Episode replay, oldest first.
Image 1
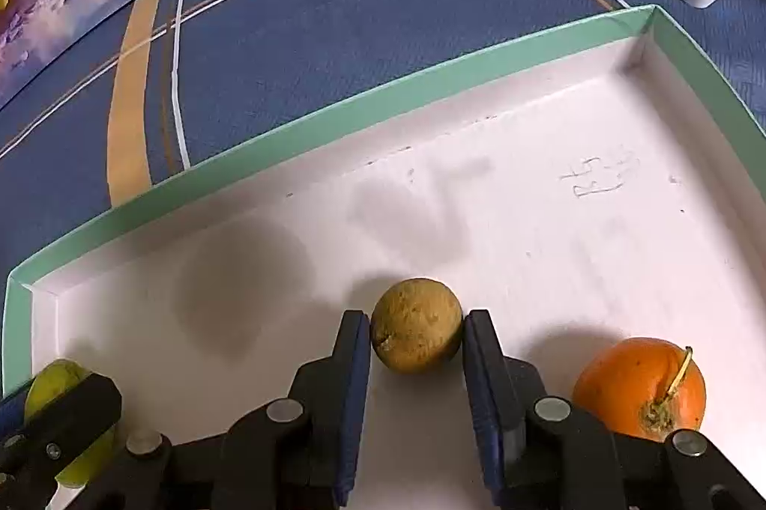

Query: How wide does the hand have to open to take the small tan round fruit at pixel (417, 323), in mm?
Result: 23 mm
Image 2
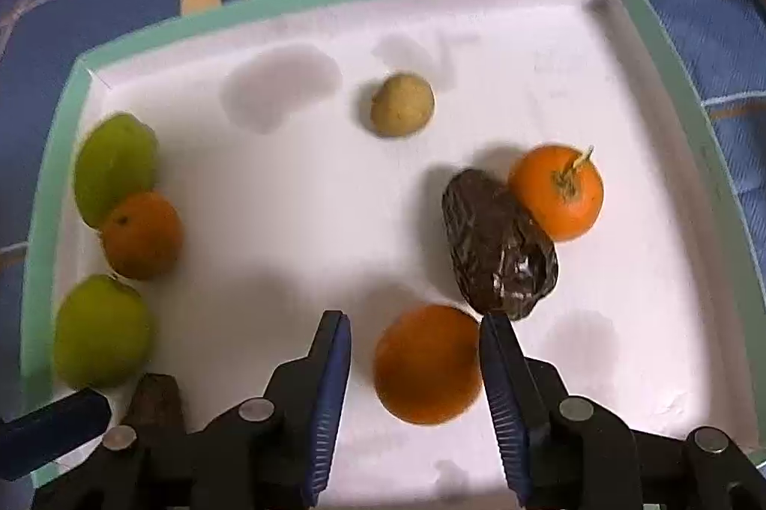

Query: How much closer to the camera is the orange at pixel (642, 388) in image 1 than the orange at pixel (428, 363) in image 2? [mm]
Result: 25 mm
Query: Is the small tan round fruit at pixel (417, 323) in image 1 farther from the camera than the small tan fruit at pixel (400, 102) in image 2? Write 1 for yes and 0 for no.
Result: 0
